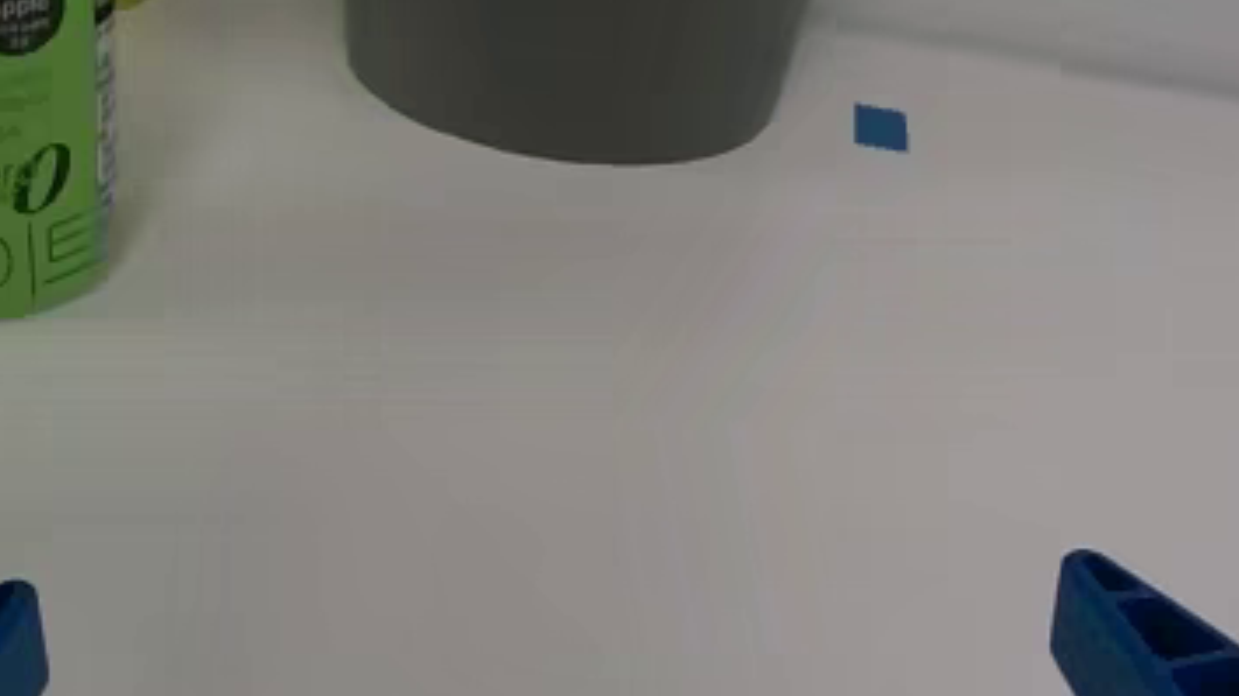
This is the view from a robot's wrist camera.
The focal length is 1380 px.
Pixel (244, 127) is 0.0 inches above the table.
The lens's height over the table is 7.5 inches.
